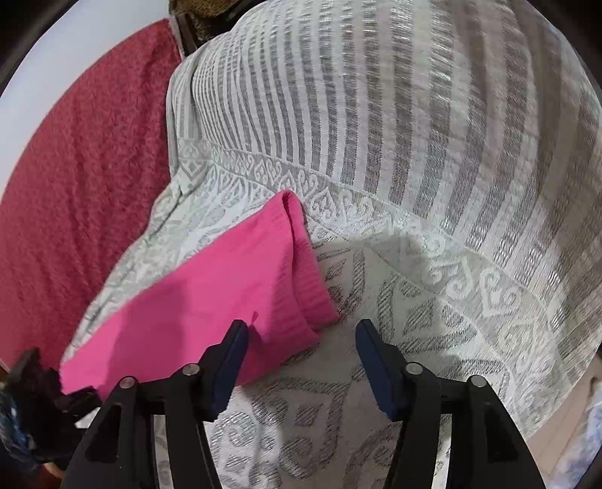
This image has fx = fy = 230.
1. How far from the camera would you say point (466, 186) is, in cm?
About 11.4 cm.
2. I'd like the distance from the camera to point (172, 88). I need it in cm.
32.7 cm from the camera.
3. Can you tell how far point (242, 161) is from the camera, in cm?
About 30.4 cm.
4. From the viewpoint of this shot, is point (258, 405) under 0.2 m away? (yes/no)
Yes.
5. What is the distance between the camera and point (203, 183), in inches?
That's 16.9 in.
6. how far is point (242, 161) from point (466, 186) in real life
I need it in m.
I'd say 0.284 m.
